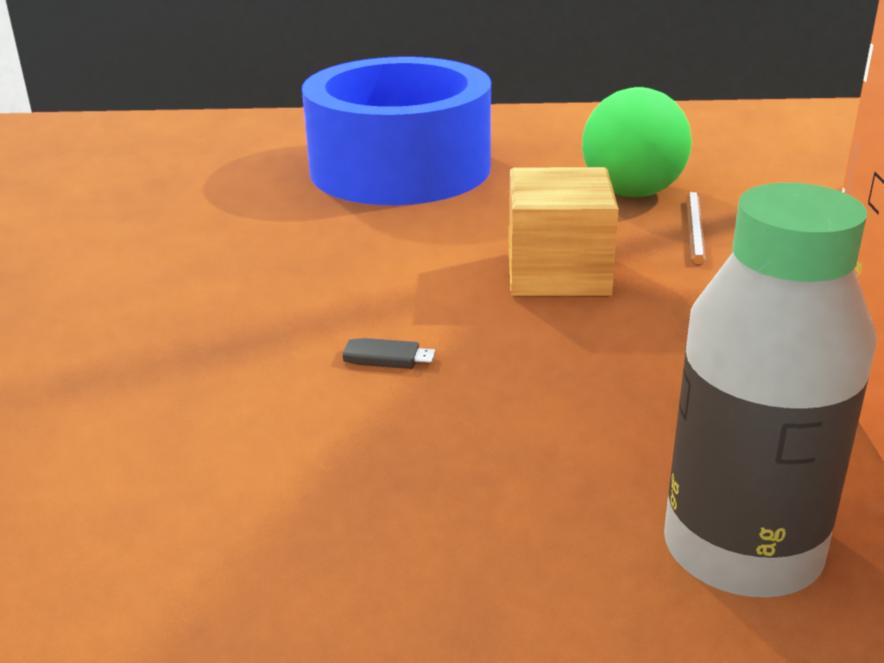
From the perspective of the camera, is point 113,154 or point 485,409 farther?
point 113,154

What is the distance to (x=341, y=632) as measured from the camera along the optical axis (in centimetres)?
27.8

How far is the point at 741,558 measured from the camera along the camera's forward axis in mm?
280

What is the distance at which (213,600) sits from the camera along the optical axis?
0.289 metres

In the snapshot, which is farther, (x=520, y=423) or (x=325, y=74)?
(x=325, y=74)

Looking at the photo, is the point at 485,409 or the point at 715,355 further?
the point at 485,409

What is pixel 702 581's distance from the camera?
0.291 metres

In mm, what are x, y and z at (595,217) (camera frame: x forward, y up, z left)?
(416, 46, -62)

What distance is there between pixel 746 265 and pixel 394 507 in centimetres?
13.5

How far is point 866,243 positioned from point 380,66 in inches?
12.34

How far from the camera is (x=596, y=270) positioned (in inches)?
16.86

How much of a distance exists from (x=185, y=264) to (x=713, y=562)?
28.4 cm

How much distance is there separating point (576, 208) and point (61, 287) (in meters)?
0.228

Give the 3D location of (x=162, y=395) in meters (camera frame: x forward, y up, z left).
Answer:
(0.378, -0.024, 0.103)

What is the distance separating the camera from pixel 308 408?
0.369 metres

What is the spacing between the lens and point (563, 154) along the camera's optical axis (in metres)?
0.580

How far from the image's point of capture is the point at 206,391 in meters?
0.380
